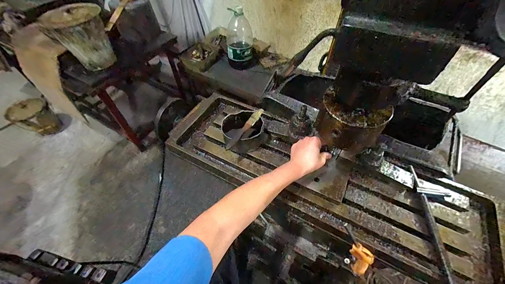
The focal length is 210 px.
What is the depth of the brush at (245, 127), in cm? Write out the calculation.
Edges: (262, 108), (227, 149)
Real span across the view ≈ 13.6 cm
Span in the image = √((262 − 227)² + (149 − 108)²) = 54 px
Distance from the camera = focal length × real span ÷ span in the image = 210 × 13.6 ÷ 54 = 52.9 cm
